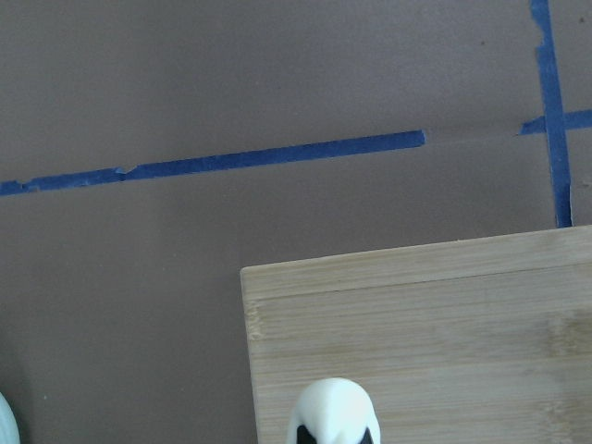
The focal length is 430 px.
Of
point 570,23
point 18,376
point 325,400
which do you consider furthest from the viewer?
point 18,376

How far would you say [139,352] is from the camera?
281 millimetres

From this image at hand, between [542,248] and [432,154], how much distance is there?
0.260 feet

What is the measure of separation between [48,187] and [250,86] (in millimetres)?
158

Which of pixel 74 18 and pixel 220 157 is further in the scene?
pixel 74 18

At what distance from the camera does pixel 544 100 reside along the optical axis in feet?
0.815

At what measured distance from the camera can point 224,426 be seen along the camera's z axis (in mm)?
268

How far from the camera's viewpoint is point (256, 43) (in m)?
0.279

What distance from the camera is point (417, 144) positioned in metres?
0.259

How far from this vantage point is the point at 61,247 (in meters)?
0.294

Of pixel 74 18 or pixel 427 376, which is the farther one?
pixel 74 18

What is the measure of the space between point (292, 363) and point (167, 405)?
9.4 cm

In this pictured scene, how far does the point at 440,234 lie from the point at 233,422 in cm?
17.2

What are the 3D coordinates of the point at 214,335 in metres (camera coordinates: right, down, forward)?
(-0.053, 0.073, 0.273)

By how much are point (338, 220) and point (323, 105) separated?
73 mm

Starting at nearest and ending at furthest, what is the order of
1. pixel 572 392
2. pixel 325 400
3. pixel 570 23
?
pixel 325 400
pixel 572 392
pixel 570 23

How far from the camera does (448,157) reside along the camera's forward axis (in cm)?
25.6

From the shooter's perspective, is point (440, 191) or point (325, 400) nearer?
point (325, 400)

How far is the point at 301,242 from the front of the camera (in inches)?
10.51

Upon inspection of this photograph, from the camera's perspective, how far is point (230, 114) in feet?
0.917

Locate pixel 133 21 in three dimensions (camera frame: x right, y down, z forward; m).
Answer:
(-0.113, -0.137, 0.295)

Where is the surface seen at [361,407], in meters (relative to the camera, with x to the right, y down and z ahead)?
(0.023, 0.067, 0.153)

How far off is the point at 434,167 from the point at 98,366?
0.252m
